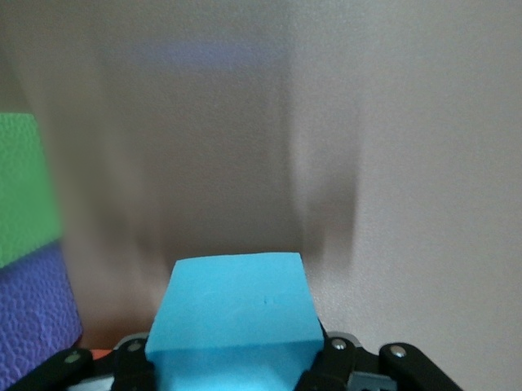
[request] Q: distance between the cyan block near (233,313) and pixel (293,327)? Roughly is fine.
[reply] 2 cm.
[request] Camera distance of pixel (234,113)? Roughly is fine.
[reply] 15 cm.
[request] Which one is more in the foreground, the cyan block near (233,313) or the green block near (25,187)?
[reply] The cyan block.
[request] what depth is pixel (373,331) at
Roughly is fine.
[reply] 17 cm.
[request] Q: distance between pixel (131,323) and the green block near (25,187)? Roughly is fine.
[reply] 9 cm.
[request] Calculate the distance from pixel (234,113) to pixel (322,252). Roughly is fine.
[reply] 8 cm.
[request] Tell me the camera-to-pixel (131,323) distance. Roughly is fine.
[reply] 17 cm.
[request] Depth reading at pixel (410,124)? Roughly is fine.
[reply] 15 cm.
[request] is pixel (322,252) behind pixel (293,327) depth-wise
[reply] Yes.
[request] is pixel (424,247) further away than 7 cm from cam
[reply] Yes.
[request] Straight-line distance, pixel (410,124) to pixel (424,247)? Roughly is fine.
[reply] 6 cm.
